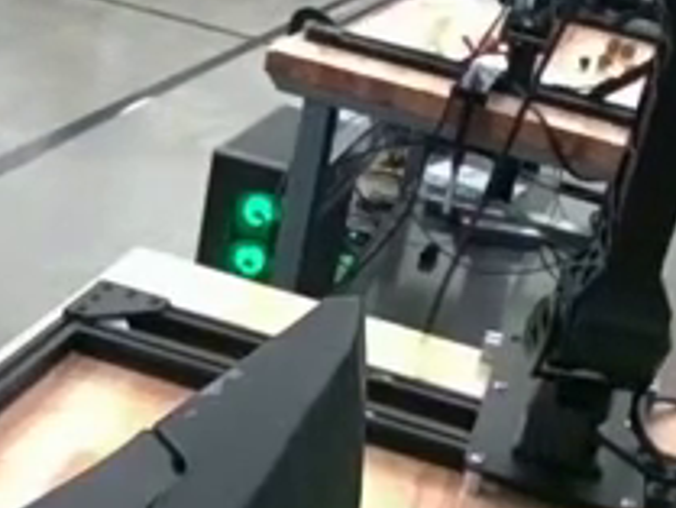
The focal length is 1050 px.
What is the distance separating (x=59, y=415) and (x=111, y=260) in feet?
7.22

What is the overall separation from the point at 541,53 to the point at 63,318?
125.3 centimetres

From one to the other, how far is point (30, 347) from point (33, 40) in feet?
12.99

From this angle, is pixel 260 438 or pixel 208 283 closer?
pixel 260 438

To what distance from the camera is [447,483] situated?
0.74 m

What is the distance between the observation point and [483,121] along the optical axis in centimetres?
174.5

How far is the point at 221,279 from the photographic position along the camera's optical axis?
36.85 inches

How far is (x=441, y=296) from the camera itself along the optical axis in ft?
8.95

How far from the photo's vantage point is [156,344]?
0.81 m

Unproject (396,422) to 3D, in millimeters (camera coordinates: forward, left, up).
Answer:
(777, -44, -122)

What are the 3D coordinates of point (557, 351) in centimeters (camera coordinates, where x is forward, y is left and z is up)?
(70.6, -15.0, -6.5)

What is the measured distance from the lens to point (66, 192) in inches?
127.01

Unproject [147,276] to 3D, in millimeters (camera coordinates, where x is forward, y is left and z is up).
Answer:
(916, 158, -17)

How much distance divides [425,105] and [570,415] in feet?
3.55

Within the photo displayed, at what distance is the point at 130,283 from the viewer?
2.924 feet

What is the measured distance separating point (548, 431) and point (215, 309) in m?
0.30

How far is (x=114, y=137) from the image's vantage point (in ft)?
12.03

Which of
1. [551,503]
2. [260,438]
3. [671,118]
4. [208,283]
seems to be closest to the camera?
[260,438]

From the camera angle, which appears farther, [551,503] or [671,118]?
[551,503]

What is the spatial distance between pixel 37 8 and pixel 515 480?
466.6 centimetres

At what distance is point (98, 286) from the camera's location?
872 mm

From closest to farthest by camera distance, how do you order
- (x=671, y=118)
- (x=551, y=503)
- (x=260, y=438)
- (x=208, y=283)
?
(x=260, y=438) < (x=671, y=118) < (x=551, y=503) < (x=208, y=283)
